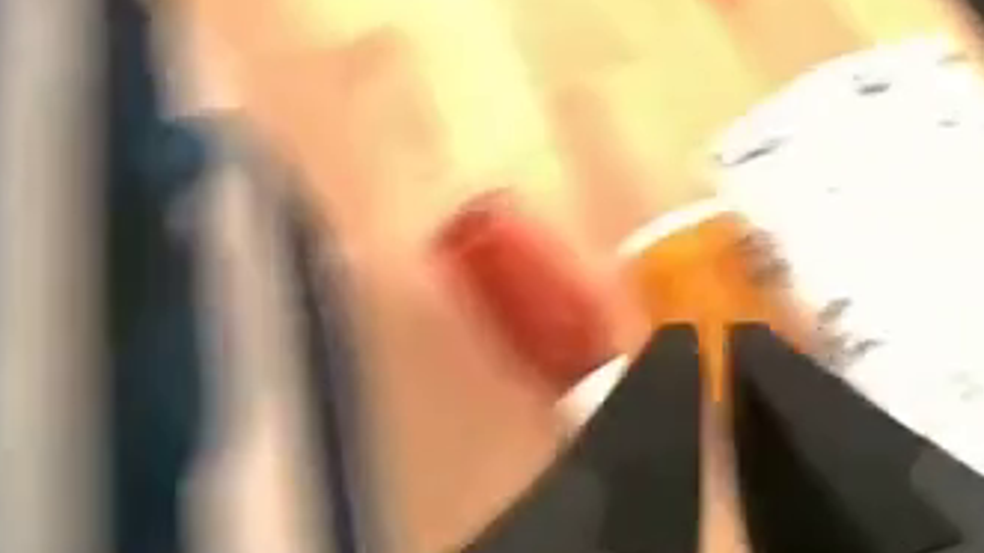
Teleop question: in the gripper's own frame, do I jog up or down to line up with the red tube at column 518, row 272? down
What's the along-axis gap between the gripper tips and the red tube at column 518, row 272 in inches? 9.0
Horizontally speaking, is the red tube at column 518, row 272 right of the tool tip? No.
